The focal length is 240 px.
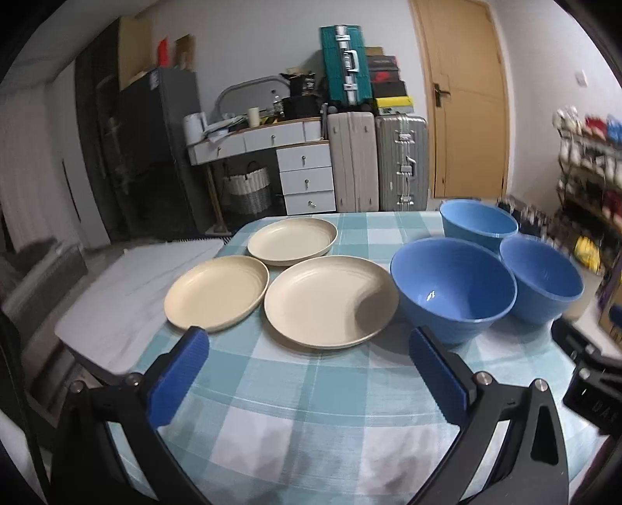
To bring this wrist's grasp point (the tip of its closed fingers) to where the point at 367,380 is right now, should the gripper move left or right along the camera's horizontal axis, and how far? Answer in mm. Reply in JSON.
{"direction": "right", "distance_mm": 66}

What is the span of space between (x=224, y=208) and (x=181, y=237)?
0.459m

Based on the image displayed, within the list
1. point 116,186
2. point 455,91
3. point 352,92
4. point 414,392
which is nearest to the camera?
point 414,392

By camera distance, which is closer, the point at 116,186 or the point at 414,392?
the point at 414,392

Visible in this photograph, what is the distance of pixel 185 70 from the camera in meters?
1.291

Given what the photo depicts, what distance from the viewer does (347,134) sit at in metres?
1.302

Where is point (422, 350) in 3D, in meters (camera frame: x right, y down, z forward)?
(0.049, 0.040, 0.089)

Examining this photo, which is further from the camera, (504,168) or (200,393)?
(504,168)

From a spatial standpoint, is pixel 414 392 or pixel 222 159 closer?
pixel 414 392

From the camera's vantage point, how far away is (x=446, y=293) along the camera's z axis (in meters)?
0.312

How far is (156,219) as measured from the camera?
173.7cm

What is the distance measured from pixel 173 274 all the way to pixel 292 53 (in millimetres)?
1828

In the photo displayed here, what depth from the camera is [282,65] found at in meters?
1.416

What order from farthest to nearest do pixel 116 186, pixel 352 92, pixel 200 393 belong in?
1. pixel 116 186
2. pixel 352 92
3. pixel 200 393

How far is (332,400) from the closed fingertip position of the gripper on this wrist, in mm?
150

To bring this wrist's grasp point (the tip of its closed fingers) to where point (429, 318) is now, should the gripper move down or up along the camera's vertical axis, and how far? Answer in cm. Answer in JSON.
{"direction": "down", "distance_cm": 2.6}

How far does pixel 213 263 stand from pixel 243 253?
0.086m

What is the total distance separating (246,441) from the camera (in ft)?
0.604

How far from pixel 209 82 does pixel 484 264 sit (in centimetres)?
222.6

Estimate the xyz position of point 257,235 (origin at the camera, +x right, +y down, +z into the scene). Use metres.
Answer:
(-0.118, -0.050, 0.538)

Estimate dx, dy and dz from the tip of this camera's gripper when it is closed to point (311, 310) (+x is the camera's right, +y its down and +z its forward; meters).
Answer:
(0.004, 0.043, 0.216)

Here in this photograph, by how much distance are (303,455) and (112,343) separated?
21.10 inches

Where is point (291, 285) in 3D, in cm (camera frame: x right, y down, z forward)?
(-2.9, 4.6, 39.6)

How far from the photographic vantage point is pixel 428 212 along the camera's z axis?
1.944 ft

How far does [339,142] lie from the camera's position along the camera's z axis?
133.6 cm

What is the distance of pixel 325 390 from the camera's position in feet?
0.763
